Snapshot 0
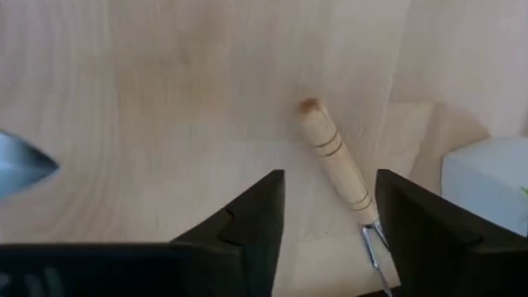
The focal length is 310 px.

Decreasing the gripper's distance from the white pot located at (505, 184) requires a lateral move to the right.
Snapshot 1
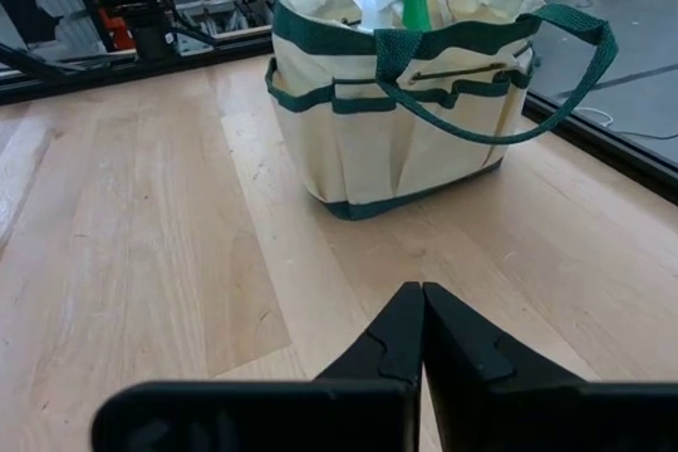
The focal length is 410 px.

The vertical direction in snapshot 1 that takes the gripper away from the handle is down.
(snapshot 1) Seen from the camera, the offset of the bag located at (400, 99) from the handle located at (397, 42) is 0.002 m to the right, 0.028 m down and 0.006 m forward.
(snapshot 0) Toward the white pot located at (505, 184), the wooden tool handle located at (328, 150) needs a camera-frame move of 0.093 m to the right, 0.017 m down and 0.013 m back.
